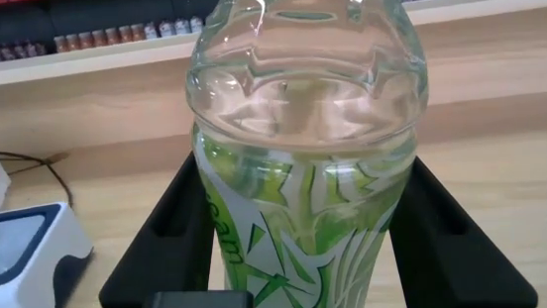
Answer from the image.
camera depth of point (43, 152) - 0.651 meters.
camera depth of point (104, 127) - 0.629 meters.
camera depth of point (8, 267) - 0.275 meters.
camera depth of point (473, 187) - 0.368 meters.
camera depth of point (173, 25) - 1.866 meters.
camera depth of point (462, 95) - 0.542 meters.
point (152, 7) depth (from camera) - 1.955 meters.
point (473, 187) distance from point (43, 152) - 0.741 meters.
